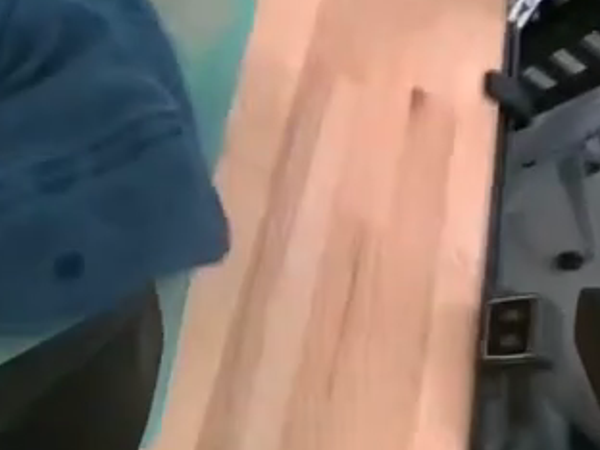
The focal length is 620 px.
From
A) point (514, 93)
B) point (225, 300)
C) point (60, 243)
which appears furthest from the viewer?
point (514, 93)

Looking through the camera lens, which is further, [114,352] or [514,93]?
[514,93]

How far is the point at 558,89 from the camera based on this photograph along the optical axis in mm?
798

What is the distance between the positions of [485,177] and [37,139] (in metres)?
0.369

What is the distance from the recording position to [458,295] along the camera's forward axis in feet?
1.461

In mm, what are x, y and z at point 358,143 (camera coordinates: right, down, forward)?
(41, -58, 435)

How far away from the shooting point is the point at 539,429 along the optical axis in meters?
0.412

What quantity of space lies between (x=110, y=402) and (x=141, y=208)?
15.8cm

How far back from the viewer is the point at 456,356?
16.84 inches

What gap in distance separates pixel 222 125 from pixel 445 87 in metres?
0.214

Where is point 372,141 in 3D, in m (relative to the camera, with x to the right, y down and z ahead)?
(0.051, -0.060, 0.443)

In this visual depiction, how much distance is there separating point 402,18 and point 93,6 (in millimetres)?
321

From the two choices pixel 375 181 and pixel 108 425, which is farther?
pixel 375 181

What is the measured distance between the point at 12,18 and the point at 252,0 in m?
0.222

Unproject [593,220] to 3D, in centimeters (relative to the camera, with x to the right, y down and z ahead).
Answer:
(91.5, -1.6, 192.9)

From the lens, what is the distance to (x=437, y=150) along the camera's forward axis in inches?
18.82

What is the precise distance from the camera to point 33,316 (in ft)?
0.780

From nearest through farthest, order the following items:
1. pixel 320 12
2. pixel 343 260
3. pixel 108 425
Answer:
1. pixel 108 425
2. pixel 343 260
3. pixel 320 12

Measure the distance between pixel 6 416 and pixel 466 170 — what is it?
0.459 metres

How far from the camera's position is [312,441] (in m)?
0.353

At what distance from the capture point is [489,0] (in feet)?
1.887

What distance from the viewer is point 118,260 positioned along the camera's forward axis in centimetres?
23.7

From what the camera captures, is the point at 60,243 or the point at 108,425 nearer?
the point at 108,425
